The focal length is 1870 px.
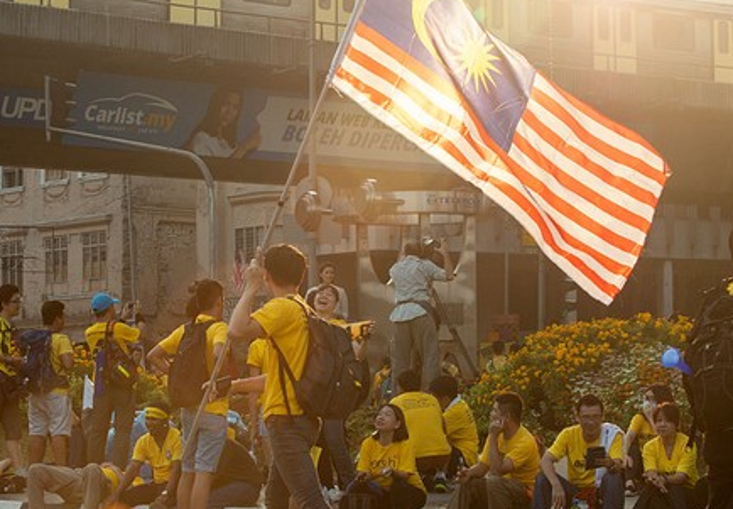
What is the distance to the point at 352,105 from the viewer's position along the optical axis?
4545 centimetres

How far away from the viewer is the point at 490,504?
13.4 m

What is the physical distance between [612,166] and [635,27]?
4615 cm

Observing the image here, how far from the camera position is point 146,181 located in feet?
214

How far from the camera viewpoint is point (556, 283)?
54.8m

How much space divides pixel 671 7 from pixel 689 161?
7578 mm

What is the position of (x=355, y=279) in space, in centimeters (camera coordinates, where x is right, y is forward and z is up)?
(-30, 5166, -70)

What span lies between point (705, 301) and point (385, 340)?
30739 millimetres

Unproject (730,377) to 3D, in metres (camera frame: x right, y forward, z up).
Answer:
(1.45, 7.51, -0.49)

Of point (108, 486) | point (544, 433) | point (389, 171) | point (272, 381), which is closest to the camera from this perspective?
point (272, 381)

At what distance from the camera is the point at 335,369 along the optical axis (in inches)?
360

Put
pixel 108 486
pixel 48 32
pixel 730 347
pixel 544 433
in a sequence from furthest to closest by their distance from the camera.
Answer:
pixel 48 32
pixel 544 433
pixel 108 486
pixel 730 347

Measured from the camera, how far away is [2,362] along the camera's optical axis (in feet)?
54.0

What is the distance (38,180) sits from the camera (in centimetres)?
6999

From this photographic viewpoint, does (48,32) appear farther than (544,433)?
Yes

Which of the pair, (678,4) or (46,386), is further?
(678,4)

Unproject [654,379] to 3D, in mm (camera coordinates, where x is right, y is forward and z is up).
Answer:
(2841, 18536, -1234)

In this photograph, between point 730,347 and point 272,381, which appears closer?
point 730,347

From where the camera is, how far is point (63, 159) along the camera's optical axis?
41.9m

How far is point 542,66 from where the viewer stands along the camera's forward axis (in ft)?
139

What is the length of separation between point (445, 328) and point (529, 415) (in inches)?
1096

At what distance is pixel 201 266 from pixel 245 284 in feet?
182

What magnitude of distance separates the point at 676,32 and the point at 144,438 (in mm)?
43660
